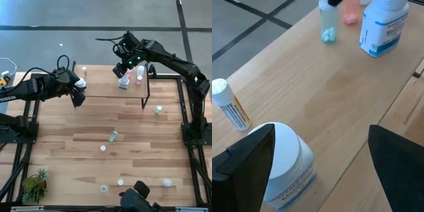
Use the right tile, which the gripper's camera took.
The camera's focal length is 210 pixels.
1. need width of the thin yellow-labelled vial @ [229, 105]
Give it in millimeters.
18 mm
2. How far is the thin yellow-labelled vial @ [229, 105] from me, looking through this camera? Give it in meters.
0.195 m
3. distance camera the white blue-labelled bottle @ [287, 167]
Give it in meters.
0.125 m
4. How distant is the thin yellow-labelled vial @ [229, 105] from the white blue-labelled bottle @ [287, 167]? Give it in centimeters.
10.0 cm
